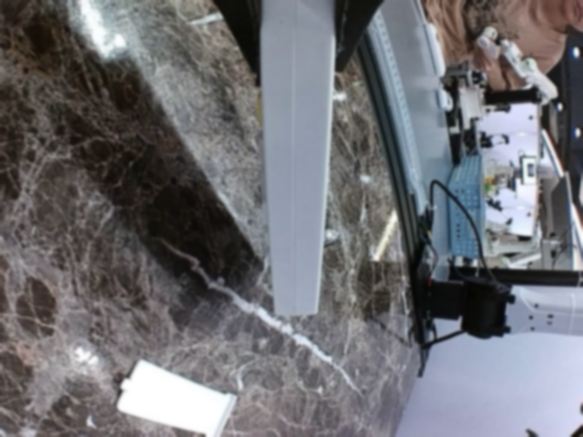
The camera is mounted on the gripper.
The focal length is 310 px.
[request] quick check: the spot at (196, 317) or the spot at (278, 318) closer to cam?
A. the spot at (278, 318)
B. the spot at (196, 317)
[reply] B
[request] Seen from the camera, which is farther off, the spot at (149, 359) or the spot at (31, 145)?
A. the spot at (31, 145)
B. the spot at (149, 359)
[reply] B
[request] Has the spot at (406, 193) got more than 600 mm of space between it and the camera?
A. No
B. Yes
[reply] A
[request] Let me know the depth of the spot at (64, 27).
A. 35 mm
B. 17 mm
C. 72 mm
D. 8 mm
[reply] C
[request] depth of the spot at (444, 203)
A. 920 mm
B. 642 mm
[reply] B
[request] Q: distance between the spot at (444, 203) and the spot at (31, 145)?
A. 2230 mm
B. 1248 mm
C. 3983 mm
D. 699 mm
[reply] D
